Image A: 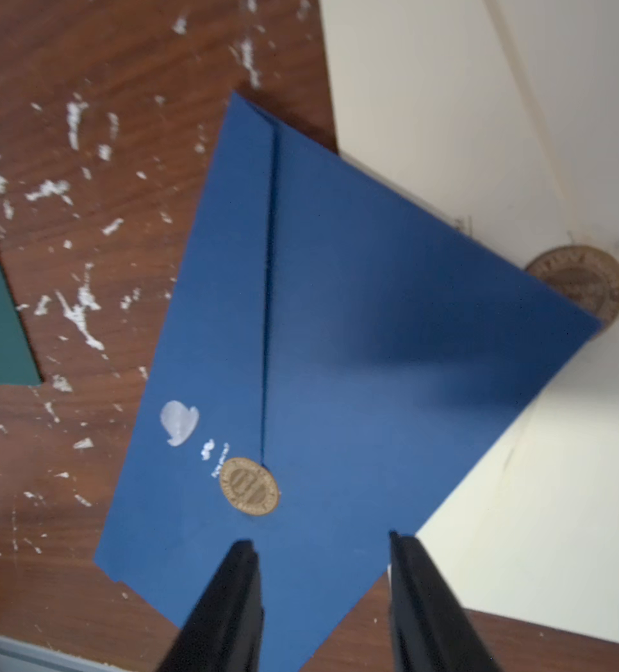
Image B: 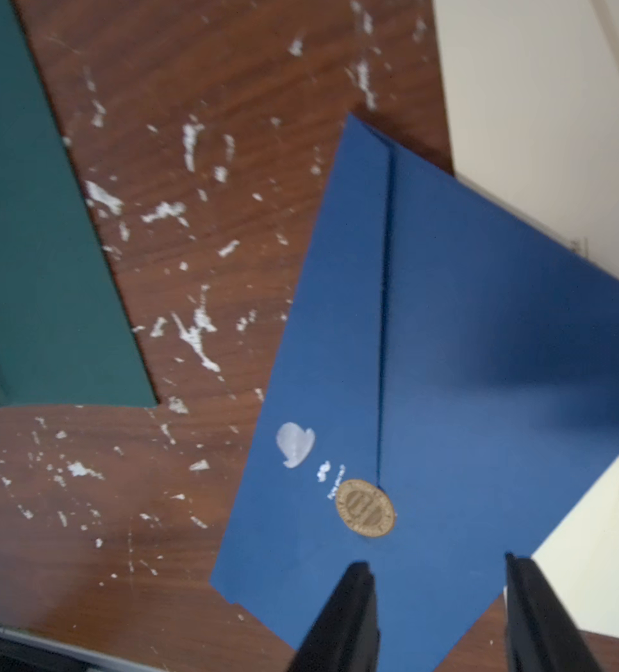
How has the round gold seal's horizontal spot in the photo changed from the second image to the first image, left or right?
Left.
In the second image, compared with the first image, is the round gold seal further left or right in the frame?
Right.
